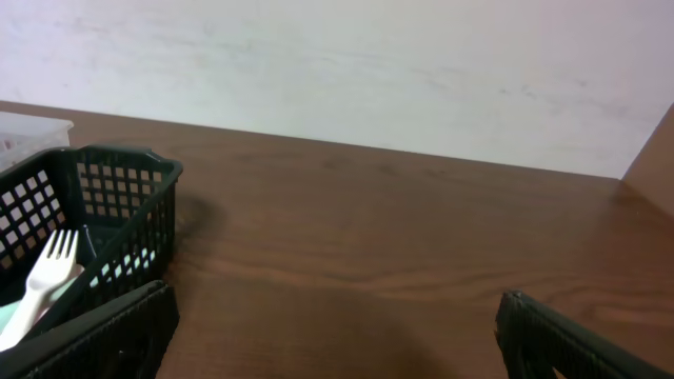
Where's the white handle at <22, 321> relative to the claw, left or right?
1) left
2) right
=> 1
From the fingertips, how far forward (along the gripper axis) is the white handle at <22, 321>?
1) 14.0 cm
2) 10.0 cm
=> 2
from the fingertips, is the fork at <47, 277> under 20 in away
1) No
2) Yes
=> 2
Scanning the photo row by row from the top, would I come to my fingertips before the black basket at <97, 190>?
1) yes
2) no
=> 2
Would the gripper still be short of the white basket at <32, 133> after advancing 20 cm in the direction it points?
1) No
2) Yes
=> 2
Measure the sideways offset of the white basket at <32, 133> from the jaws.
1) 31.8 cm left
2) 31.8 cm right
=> 1
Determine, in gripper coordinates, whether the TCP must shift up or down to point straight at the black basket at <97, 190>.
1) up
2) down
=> 2
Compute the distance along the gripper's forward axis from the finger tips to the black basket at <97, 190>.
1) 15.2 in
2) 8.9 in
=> 2
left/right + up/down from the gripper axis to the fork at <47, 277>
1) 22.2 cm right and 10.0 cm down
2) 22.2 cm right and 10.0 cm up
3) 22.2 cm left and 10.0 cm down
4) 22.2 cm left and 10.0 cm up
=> 3
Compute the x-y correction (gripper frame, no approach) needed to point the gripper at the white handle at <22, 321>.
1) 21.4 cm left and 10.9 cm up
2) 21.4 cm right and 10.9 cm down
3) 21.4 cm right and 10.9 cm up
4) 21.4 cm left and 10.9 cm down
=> 4
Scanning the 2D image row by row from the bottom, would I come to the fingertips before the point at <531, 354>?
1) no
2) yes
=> 1
